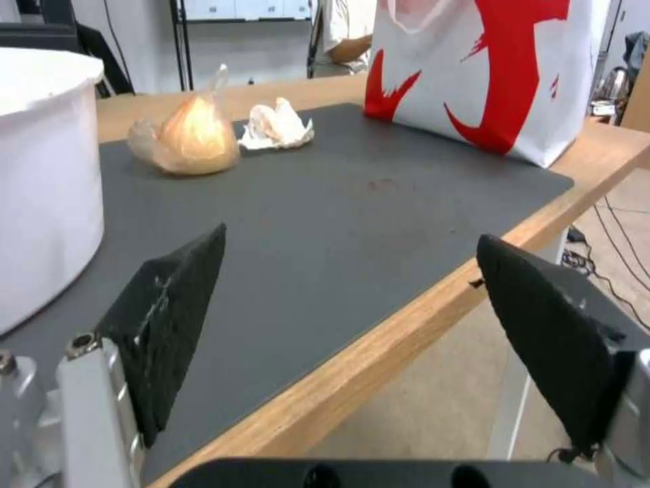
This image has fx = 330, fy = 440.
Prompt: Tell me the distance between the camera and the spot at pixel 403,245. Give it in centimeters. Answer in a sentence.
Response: I'd estimate 26.1 cm.

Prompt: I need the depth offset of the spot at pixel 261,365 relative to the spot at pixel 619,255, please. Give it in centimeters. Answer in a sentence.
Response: Depth difference is -173.9 cm.

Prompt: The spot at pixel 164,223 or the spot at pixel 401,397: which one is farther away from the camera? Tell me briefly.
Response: Farther: the spot at pixel 401,397

